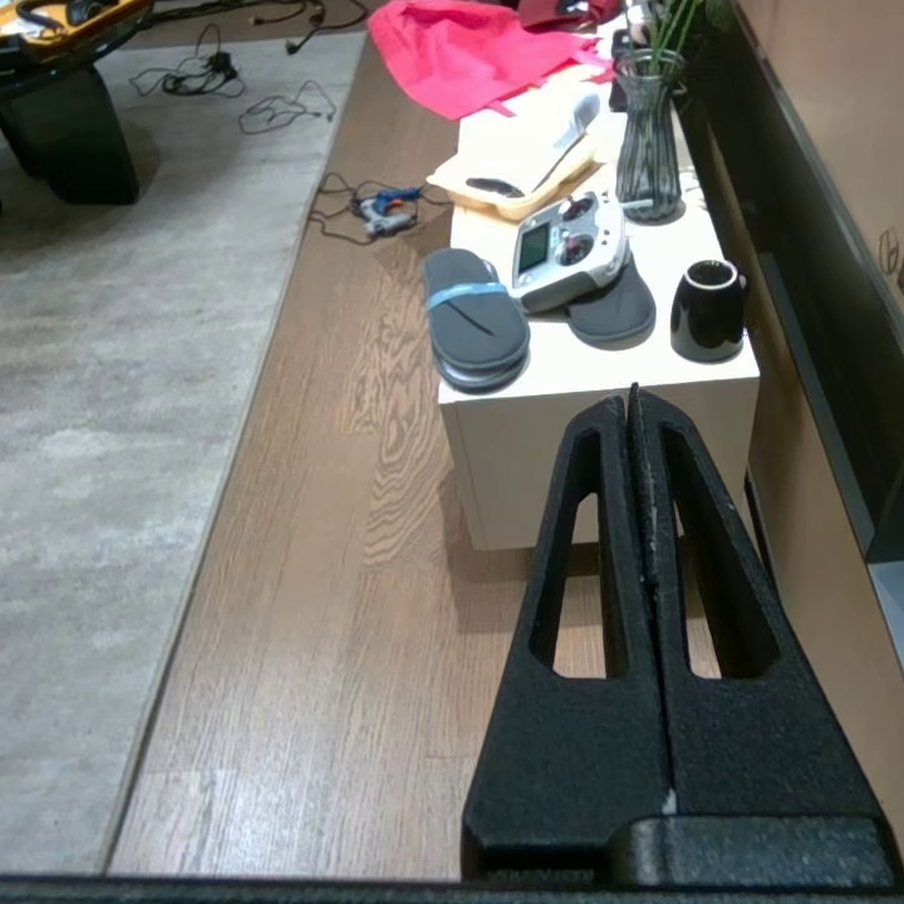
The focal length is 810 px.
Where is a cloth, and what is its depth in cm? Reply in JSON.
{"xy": [462, 54], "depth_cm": 156.8}
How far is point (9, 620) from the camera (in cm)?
124.6
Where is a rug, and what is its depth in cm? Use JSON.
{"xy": [10, 368], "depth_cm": 167.2}
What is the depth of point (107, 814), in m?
1.033
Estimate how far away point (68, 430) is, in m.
1.535
